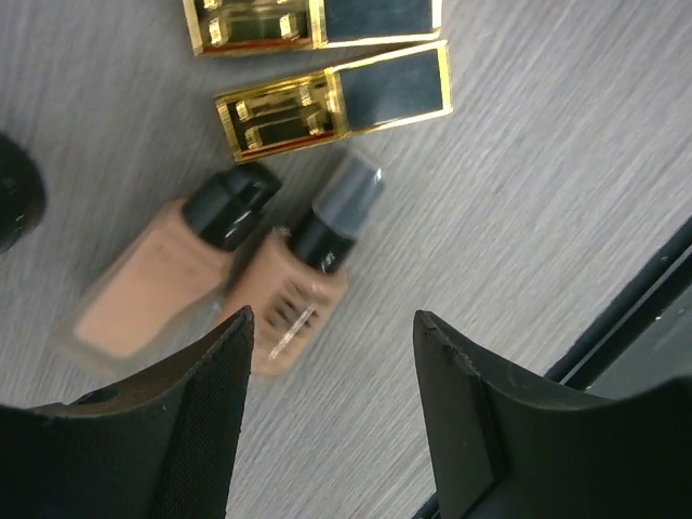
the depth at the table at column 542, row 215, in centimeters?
Around 18.9 centimeters.

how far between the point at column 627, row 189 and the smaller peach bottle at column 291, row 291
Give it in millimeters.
Around 157 millimeters.

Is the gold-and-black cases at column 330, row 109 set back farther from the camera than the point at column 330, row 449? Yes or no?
No.

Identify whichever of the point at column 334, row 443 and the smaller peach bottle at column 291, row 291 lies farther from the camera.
The point at column 334, row 443.

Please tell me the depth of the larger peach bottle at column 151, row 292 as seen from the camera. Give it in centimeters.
Around 14.7 centimeters.

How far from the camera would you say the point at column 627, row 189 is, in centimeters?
Around 18.9 centimeters.

